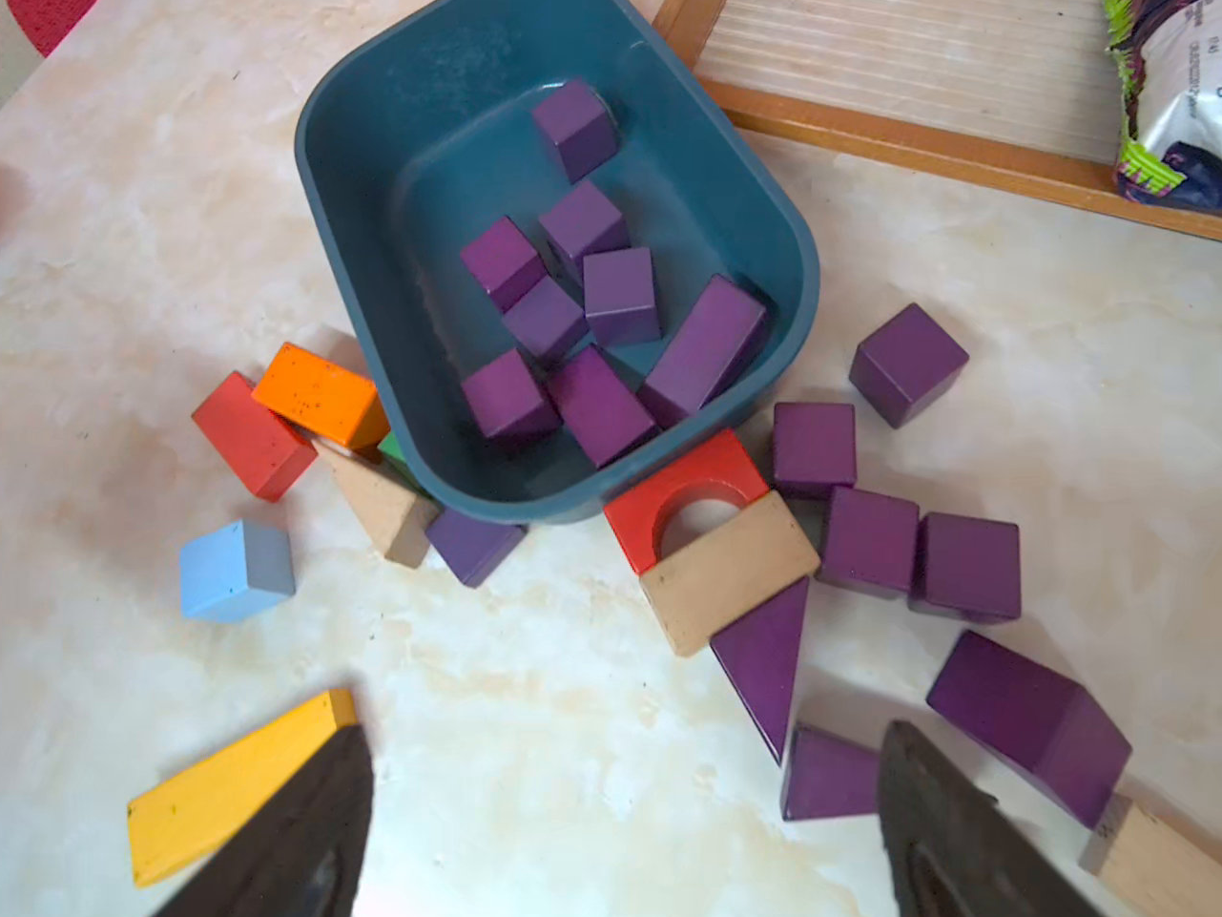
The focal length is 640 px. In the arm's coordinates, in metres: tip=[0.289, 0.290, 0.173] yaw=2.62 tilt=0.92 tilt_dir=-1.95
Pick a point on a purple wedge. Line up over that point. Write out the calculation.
Purple wedge: pixel (828, 774)
Where the gripper would land: (698, 741)
Error right in the image ≈ 0.042 m
Error up in the image ≈ -0.007 m
Image right, in the arm's axes = (cos(yaw), sin(yaw)) = (cos(2.62), sin(2.62)) = (-0.867, 0.498)
Image up, in the arm's axes = (-sin(yaw), cos(yaw)) = (-0.498, -0.867)
Move = error right × image right + error up × image up = 0.042 × (-0.867, 0.498) + (-0.007) × (-0.498, -0.867) = (-0.033, 0.027) m
New position = tip + move = (0.289, 0.290) + (-0.033, 0.027) = (0.256, 0.317) m
Distance to move = √((-0.033)² + 0.027²) = 0.043 m
Already lined up (within 0.02 m)? 0.043 ≥ 0.02, so no
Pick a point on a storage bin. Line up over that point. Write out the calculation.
Storage bin: pixel (449, 94)
Where the gripper would land: (698, 741)
Error right in the image ≈ -0.117 m
Error up in the image ≈ 0.292 m
Image right, in the arm's axes = (cos(yaw), sin(yaw)) = (cos(2.62), sin(2.62)) = (-0.867, 0.498)
Image up, in the arm's axes = (-sin(yaw), cos(yaw)) = (-0.498, -0.867)
Move = error right × image right + error up × image up = -0.117 × (-0.867, 0.498) + 0.292 × (-0.498, -0.867) = (-0.044, -0.311) m
New position = tip + move = (0.289, 0.290) + (-0.044, -0.311) = (0.245, -0.021) m
Distance to move = √((-0.044)² + (-0.311)²) = 0.314 m
Already lined up (within 0.02 m)? 0.314 ≥ 0.02, so no
